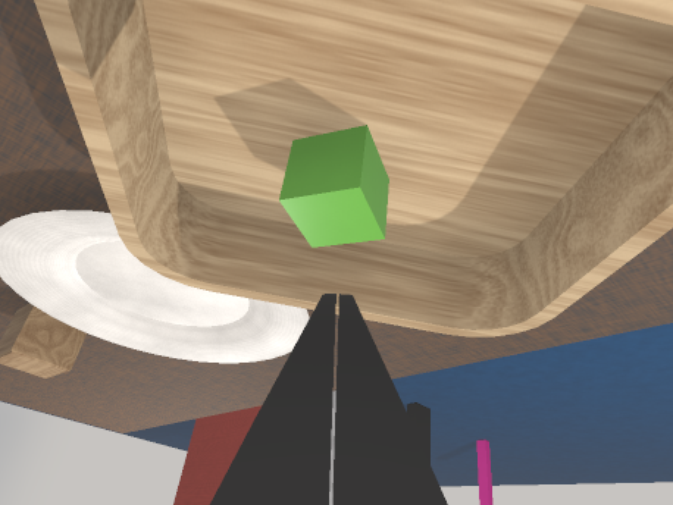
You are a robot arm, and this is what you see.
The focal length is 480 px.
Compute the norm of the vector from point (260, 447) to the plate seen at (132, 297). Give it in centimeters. ~25.1 centimeters.
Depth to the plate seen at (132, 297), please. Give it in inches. ~12.2 inches.
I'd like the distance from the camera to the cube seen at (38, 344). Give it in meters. ~0.328 meters.
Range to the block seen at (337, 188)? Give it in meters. ~0.157 meters.
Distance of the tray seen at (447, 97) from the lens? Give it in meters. ~0.157 meters.
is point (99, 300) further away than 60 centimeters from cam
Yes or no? No.
